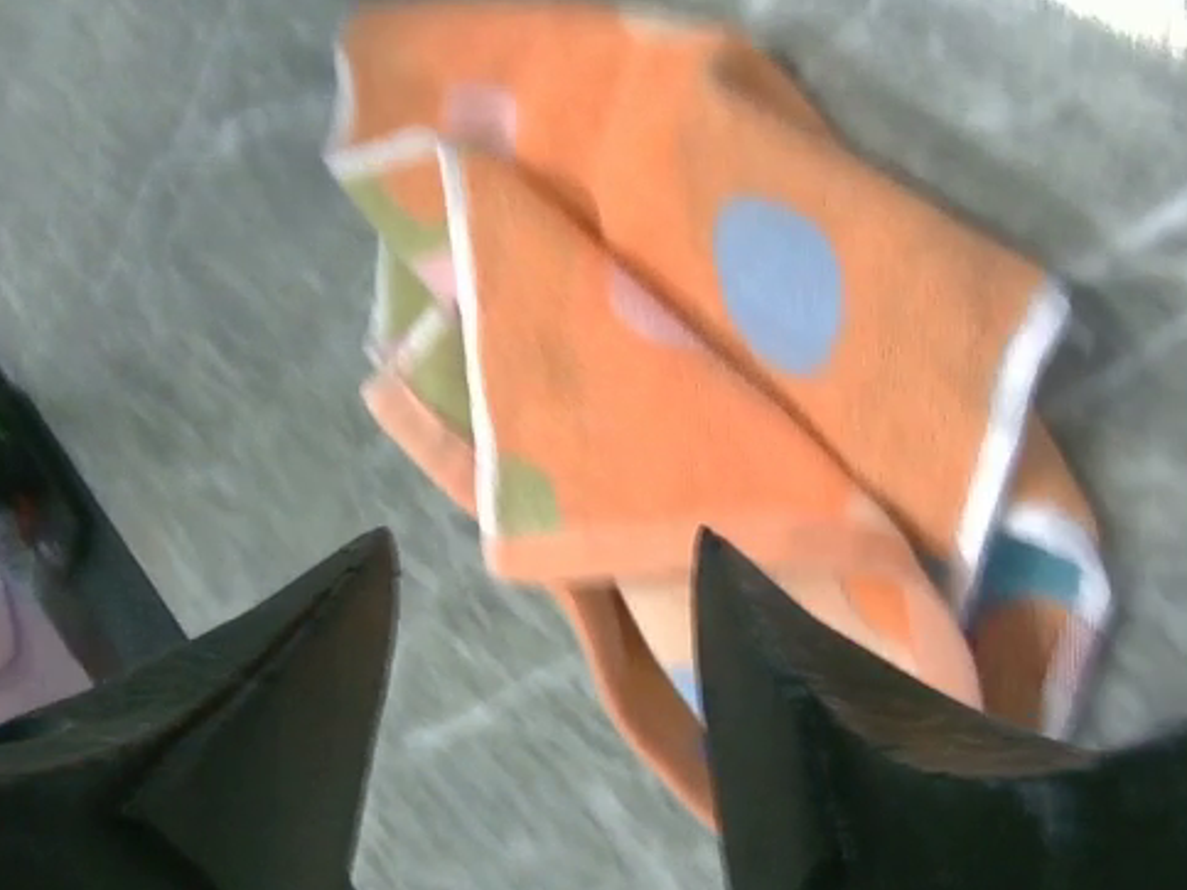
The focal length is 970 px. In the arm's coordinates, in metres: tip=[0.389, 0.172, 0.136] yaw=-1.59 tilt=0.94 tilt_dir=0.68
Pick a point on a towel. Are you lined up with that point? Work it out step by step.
Towel: at (667, 318)
Going straight down, the gripper lands at: (844, 449)
Gap right in the image: about -0.049 m
Gap up in the image: about 0.028 m
Image right, in the arm's axes = (cos(yaw), sin(yaw)) = (cos(-1.59), sin(-1.59)) = (-0.019, -1.000)
Image up, in the arm's axes = (-sin(yaw), cos(yaw)) = (1.000, -0.019)
Move = gap right * image right + gap up * image up = -0.049 * (-0.019, -1.000) + 0.028 * (1.000, -0.019) = (0.029, 0.048) m
Target = tip + move = (0.389, 0.172) + (0.029, 0.048) = (0.418, 0.220) m
Length of the move = sqrt(0.029^2 + 0.048^2) = 0.056 m
Lined up (within 0.02 m)? 0.056 >= 0.02, so no
